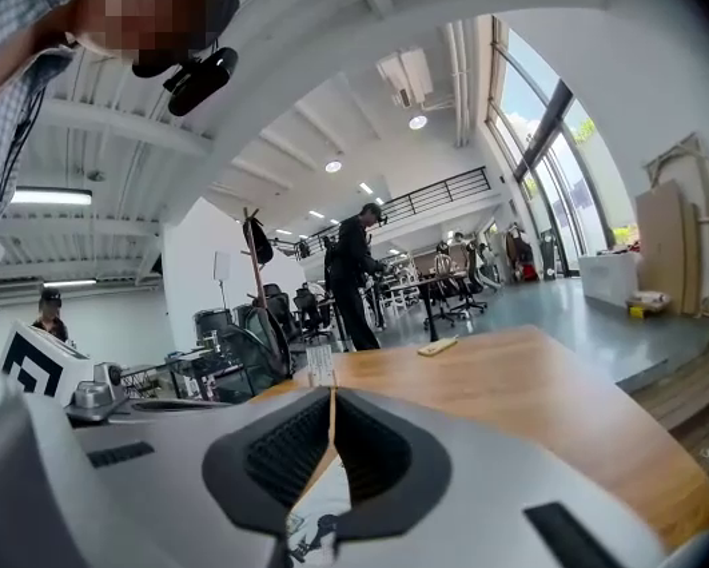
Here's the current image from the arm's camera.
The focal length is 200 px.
> For this image, determine the depth of the spot at pixel (466, 316). Roughly is fine. Tell me briefly.
It's 2.9 m away.
> camera to the spot at pixel (283, 350) distance pls
Roughly is fine. Tell me briefly.
I'd estimate 0.9 m.
> Estimate how far from the lens the spot at pixel (180, 233) is. Roughly is fine. Tell me briefly.
Roughly 2.5 m.
> In three-dimensional space, how far apart are the spot at pixel (180, 233) and the spot at pixel (466, 316)? Roughly is fine. Tell me briefly.
approx 4.7 m
